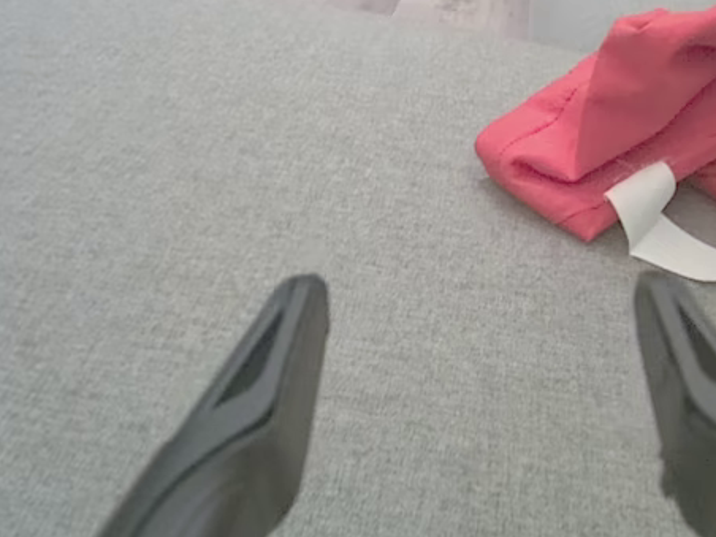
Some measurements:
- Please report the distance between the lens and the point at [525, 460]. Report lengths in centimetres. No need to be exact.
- about 20 centimeters
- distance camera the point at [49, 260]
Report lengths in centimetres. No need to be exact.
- about 25 centimeters
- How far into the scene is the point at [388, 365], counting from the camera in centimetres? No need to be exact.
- about 22 centimeters
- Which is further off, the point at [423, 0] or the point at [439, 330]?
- the point at [423, 0]
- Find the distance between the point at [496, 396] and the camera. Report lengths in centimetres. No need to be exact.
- about 21 centimeters
